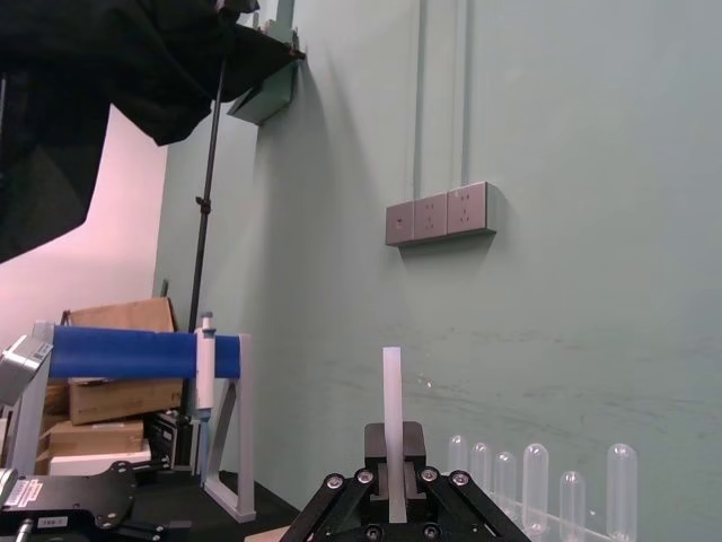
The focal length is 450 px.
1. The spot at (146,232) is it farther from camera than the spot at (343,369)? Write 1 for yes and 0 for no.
1
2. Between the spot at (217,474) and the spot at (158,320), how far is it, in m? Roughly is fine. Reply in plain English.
My estimate is 1.16 m.
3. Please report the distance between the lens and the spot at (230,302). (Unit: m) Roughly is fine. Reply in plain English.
About 1.65 m.
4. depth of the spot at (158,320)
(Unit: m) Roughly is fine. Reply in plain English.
Somewhere near 1.77 m.
